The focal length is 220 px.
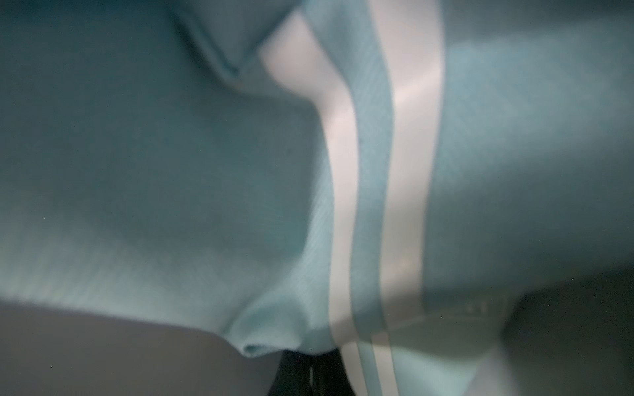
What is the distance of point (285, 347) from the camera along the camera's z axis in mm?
90

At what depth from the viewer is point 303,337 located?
7.7 centimetres

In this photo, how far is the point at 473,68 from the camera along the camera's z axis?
0.044 metres

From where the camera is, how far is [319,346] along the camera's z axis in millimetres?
73

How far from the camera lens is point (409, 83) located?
47 millimetres

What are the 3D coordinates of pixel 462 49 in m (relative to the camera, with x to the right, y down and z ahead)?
(0.030, -0.027, 0.044)

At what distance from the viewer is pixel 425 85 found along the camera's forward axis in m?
0.046

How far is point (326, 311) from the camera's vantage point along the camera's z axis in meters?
0.098

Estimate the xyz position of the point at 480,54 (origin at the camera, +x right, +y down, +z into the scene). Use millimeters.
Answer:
(34, -26, 44)

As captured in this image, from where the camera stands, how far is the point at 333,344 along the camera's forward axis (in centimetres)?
7.8

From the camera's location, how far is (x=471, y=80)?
0.045 meters
